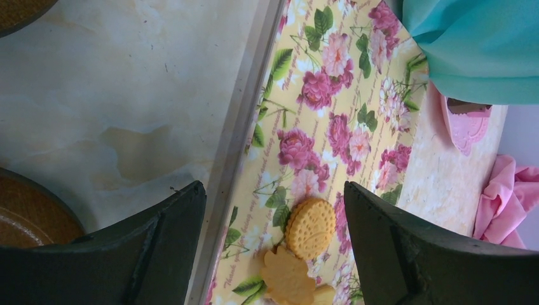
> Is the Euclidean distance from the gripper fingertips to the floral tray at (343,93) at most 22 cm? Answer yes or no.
yes
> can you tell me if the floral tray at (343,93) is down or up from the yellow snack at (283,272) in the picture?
up
